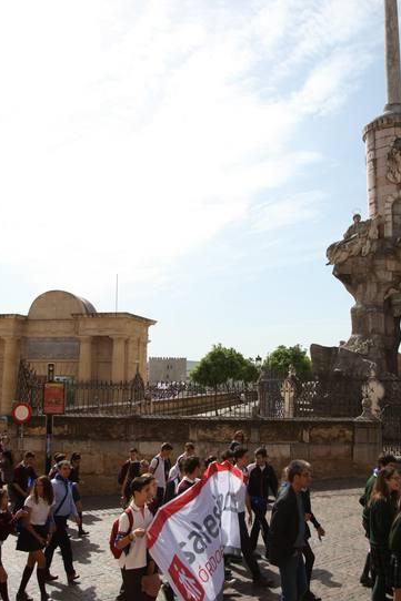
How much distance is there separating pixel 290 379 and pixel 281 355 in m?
60.9

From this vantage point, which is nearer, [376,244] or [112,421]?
[112,421]

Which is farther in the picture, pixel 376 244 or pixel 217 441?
pixel 376 244

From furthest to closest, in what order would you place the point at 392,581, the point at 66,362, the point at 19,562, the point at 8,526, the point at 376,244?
the point at 66,362
the point at 376,244
the point at 19,562
the point at 8,526
the point at 392,581

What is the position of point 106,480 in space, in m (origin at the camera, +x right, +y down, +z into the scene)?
(-2.54, 4.91, 16.35)

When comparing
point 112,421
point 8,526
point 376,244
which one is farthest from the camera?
point 376,244

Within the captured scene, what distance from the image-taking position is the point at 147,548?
236 inches

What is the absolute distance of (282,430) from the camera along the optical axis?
1609cm

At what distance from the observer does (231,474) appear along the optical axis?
321 inches

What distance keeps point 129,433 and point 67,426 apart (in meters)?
1.81

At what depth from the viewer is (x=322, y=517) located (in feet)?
38.0

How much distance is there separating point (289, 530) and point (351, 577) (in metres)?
2.67

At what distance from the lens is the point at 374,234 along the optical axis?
86.5 feet

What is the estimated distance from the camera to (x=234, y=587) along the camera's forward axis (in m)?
7.99

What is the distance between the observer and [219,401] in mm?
25060

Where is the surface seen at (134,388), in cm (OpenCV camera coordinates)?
(-216, 295, 2004)

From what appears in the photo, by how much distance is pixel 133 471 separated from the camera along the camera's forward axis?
32.9ft

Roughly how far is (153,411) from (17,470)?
43.3ft

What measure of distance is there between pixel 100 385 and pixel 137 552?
1350 cm

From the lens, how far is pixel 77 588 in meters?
8.12

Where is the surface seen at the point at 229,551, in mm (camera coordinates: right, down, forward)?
(417, 3564, 8406)

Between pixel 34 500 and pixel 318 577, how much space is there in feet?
13.0

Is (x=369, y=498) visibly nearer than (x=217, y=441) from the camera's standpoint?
Yes
